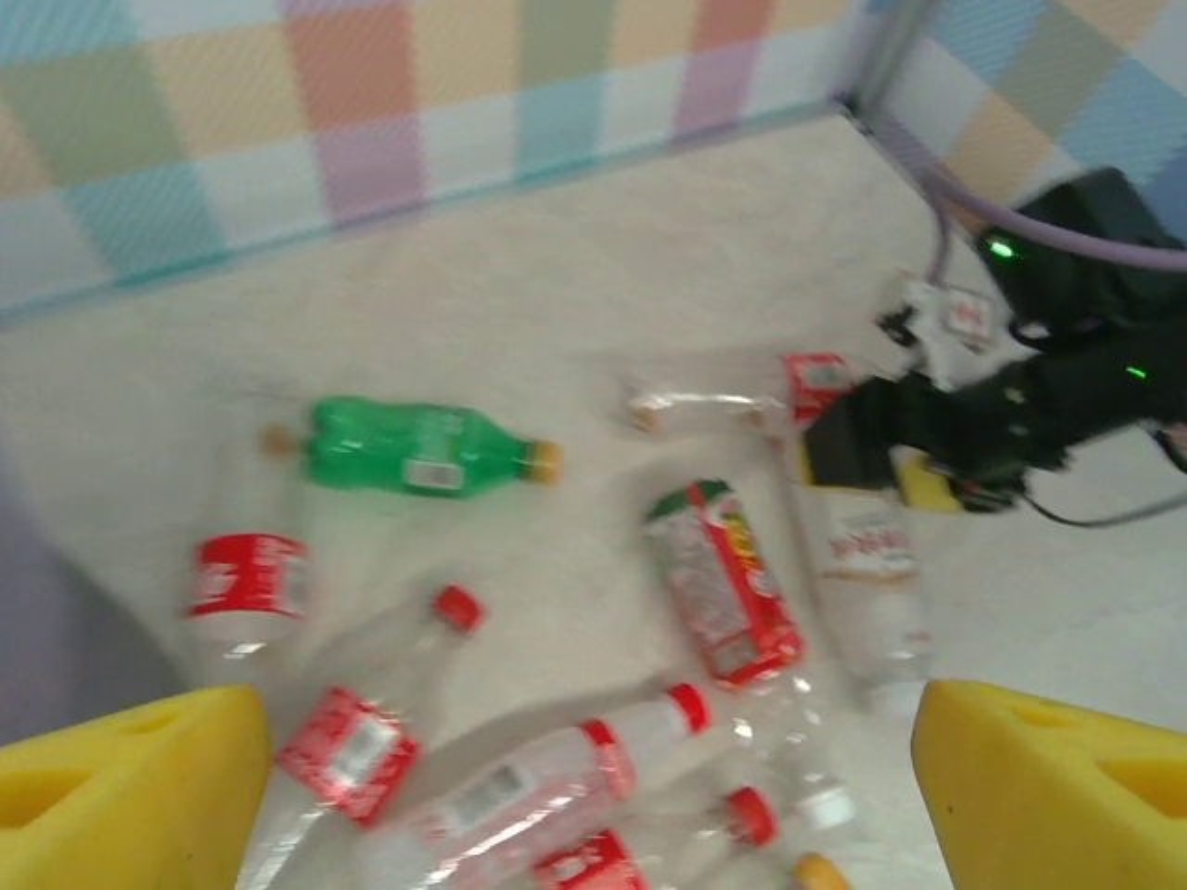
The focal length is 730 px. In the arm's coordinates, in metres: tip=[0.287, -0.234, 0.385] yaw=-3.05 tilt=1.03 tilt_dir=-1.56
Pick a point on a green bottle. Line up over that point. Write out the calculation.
Green bottle: pixel (418, 451)
Spot straight below the gripper: (500, 860)
Error right in the picture ≈ -0.064 m
Error up in the picture ≈ 0.223 m
Picture right, in the arm's axes = (cos(yaw), sin(yaw)) = (cos(-3.05), sin(-3.05)) = (-0.996, -0.091)
Picture up, in the arm's axes = (-sin(yaw), cos(yaw)) = (0.091, -0.996)
Move = error right × picture right + error up × picture up = -0.064 × (-0.996, -0.091) + 0.223 × (0.091, -0.996) = (0.084, -0.216) m
Goal = tip + move = (0.287, -0.234) + (0.084, -0.216) = (0.371, -0.450) m
Length of the move = √(0.084² + (-0.216)²) = 0.232 m
Lined up before the move (within 0.02 m)? 0.232 ≥ 0.02, so no
